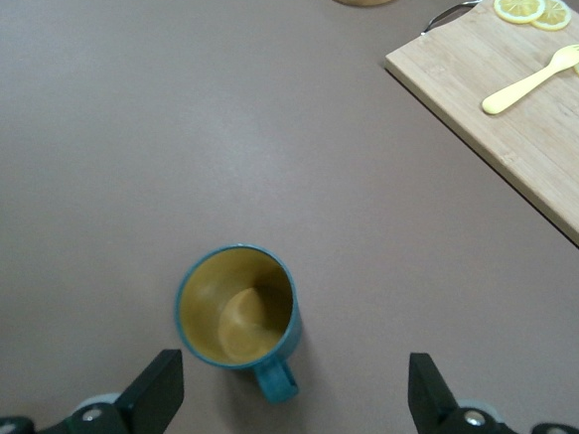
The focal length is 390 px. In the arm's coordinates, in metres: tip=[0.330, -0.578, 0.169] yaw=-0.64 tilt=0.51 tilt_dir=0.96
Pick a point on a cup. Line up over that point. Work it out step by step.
Cup: pixel (236, 315)
Going straight down, the gripper lands at: (313, 385)
Gap right in the image ≈ -0.069 m
Gap up in the image ≈ 0.059 m
Image right, in the arm's axes = (cos(yaw), sin(yaw)) = (cos(-0.64), sin(-0.64)) = (0.802, -0.597)
Image up, in the arm's axes = (-sin(yaw), cos(yaw)) = (0.597, 0.802)
Move = gap right × image right + gap up × image up = -0.069 × (0.802, -0.597) + 0.059 × (0.597, 0.802) = (-0.020, 0.089) m
Target = tip + move = (0.330, -0.578) + (-0.020, 0.089) = (0.310, -0.489) m
Length of the move = √((-0.020)² + 0.089²) = 0.091 m
Lined up already (within 0.02 m)? 0.091 ≥ 0.02, so no
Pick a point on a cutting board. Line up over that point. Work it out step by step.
Cutting board: pixel (561, 146)
Going straight down, the gripper lands at: (313, 385)
Gap right in the image ≈ 0.260 m
Gap up in the image ≈ 0.223 m
Image right, in the arm's axes = (cos(yaw), sin(yaw)) = (cos(-0.64), sin(-0.64)) = (0.802, -0.597)
Image up, in the arm's axes = (-sin(yaw), cos(yaw)) = (0.597, 0.802)
Move = gap right × image right + gap up × image up = 0.260 × (0.802, -0.597) + 0.223 × (0.597, 0.802) = (0.342, 0.024) m
Target = tip + move = (0.330, -0.578) + (0.342, 0.024) = (0.672, -0.554) m
Length of the move = √(0.342² + 0.024²) = 0.343 m
Lined up already (within 0.02 m)? 0.343 ≥ 0.02, so no
